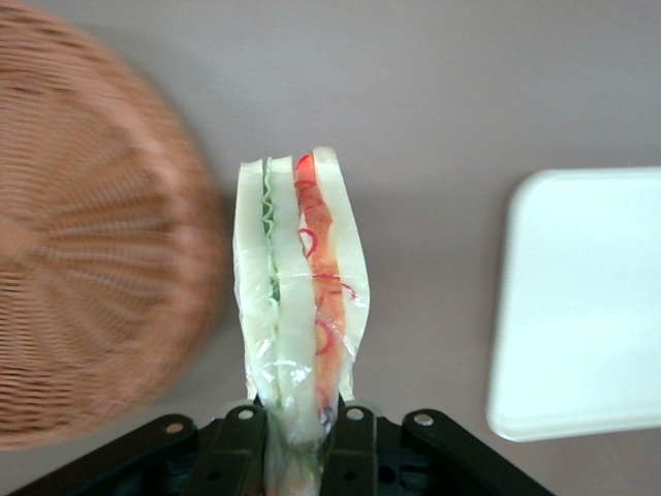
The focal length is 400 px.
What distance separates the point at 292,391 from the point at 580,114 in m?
0.33

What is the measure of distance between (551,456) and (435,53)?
0.42 meters

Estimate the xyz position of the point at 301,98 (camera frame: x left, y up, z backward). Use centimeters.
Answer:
(2.4, 11.4, -29.6)

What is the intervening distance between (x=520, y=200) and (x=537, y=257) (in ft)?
0.19

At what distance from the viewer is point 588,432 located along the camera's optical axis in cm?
41.5

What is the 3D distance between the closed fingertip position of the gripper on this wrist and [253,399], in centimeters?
3.6

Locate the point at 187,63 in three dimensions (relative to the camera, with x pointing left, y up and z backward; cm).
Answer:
(10.2, 13.3, -27.9)

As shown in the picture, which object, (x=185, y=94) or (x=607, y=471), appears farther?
(x=607, y=471)

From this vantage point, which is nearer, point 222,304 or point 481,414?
point 222,304

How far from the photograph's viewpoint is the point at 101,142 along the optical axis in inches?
10.83

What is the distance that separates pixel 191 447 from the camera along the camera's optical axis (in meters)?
0.11

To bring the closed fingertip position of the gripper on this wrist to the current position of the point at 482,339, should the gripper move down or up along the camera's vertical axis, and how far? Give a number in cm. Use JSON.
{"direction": "down", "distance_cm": 2.8}

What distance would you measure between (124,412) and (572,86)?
1.399ft

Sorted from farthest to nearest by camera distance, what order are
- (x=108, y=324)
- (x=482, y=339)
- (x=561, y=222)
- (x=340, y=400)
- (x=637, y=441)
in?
(x=637, y=441) > (x=482, y=339) > (x=561, y=222) > (x=108, y=324) > (x=340, y=400)

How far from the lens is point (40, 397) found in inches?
11.88

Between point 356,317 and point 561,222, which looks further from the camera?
point 561,222

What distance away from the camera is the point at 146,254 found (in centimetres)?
30.0

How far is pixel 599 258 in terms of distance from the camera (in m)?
0.36

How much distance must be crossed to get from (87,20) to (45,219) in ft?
0.46

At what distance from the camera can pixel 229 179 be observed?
0.30 metres

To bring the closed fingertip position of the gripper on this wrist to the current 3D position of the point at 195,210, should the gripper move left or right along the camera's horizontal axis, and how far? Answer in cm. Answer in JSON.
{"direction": "left", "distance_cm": 7.6}

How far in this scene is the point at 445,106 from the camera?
31.1cm

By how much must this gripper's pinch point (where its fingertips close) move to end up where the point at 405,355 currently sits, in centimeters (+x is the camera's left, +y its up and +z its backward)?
(-7.8, -4.2, -20.5)

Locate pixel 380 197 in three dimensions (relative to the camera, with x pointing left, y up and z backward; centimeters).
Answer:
(-3.8, 4.5, -32.5)

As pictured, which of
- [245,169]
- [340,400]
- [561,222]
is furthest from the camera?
[561,222]

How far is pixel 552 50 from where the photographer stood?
0.31m

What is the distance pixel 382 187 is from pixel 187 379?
23.3 centimetres
